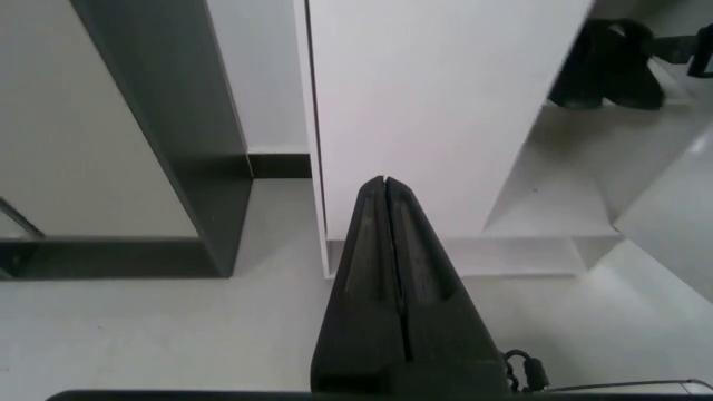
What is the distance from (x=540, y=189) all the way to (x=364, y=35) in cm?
50.1

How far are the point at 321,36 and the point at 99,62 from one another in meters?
0.241

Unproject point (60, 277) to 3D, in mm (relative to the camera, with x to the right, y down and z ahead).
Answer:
(-594, 148, 728)

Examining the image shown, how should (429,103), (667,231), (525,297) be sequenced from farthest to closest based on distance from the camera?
1. (525,297)
2. (667,231)
3. (429,103)

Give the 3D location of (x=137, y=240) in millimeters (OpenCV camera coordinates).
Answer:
(-376, 61, 625)

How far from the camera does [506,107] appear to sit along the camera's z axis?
0.441 metres

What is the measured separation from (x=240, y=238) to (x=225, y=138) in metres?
0.223

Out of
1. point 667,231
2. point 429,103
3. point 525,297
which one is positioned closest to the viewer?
point 429,103

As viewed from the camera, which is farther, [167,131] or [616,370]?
[616,370]

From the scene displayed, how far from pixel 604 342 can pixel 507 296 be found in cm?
18.7

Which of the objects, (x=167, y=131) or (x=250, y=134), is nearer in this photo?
(x=167, y=131)

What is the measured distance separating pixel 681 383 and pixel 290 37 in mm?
929

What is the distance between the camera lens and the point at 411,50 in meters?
0.384

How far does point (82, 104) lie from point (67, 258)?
478 millimetres

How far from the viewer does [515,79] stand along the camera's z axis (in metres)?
0.413

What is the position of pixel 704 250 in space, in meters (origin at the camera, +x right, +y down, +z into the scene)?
(0.512, 0.067, 0.529)

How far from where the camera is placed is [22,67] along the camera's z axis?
1.278 ft

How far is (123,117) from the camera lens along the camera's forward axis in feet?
1.444

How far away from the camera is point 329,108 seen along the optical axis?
43.6 centimetres

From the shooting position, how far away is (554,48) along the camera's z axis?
0.387 m

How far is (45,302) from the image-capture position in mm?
706

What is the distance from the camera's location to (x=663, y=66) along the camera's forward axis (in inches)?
21.63

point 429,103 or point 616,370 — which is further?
point 616,370
